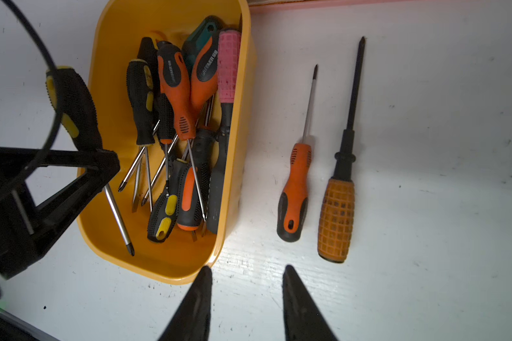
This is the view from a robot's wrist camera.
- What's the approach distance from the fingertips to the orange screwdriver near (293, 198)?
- Approximately 9.2cm
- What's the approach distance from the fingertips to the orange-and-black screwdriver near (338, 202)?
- Approximately 8.1cm
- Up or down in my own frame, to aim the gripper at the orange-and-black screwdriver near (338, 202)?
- Down
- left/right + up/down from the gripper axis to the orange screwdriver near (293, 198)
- Right by 4.3cm / down by 3.1cm
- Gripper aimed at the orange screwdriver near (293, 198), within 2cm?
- No
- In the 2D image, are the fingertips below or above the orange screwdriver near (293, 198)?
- Below
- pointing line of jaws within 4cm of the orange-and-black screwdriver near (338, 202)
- No
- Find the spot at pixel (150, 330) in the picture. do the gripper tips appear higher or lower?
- Higher
